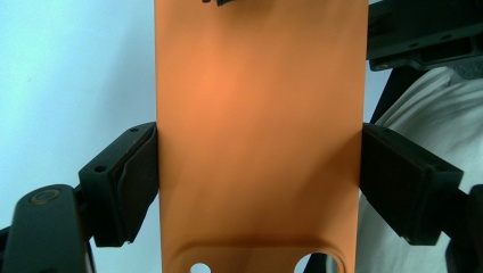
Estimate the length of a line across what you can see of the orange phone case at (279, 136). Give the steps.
Physical size ~ 6.9 cm
Edges: (158, 136), (360, 136)
Size in the image = 360 - 158 = 202 px
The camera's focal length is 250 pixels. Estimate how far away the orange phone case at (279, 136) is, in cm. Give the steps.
Distance from the camera = focal length * physical size / size in the image = 250 * 6.9 / 202 = 8.5 cm
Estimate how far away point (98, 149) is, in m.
0.188
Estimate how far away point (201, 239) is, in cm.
8.6
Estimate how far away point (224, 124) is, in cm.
8.3
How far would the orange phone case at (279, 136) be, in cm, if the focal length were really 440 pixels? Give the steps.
Distance from the camera = focal length * physical size / size in the image = 440 * 6.9 / 202 = 15.0 cm
